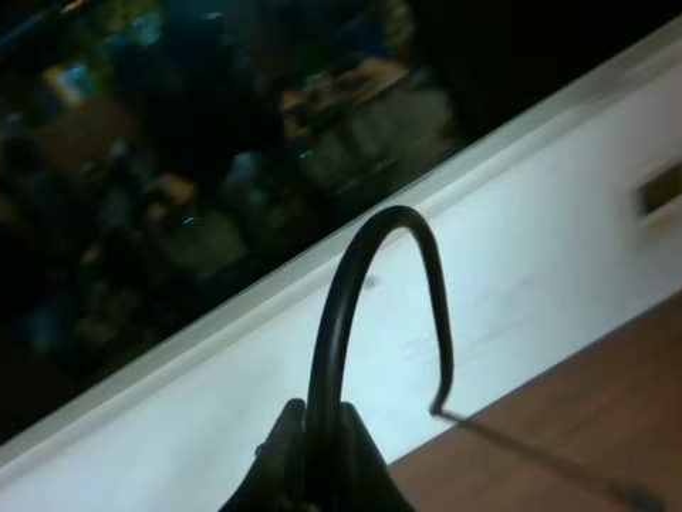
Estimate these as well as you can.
Input: Estimate how far from the lens pixel (157, 417) is. Reply in plain English.
Output: The camera depth at pixel (157, 417) is 61.0cm.
Input: Quick one: depth of pixel (597, 108)? Reply in plain English.
Output: The range from the camera to pixel (597, 108) is 57.9cm.
Input: is the camera less than 100cm away from pixel (401, 269)
Answer yes or no.
Output: Yes
Input: I want to know how far pixel (534, 282) is from the camera. Reply in plain English.
Output: The distance from the camera to pixel (534, 282) is 66.9cm.
Input: depth of pixel (118, 221)
Reply in plain English.
Output: The camera depth at pixel (118, 221) is 76.6cm.
Input: Looking at this photo, what's the depth of pixel (500, 229)? Reply in plain English.
Output: The camera depth at pixel (500, 229) is 61.4cm.
Input: How far away from the viewer does pixel (600, 461) sit? Reply in plain English.
Output: Relative to the camera, pixel (600, 461) sits at a depth of 62.6cm.
Input: How far is pixel (597, 108) away from pixel (534, 282)? Reply in plain English.
Output: The Euclidean distance from pixel (597, 108) to pixel (534, 282) measures 24.1cm.
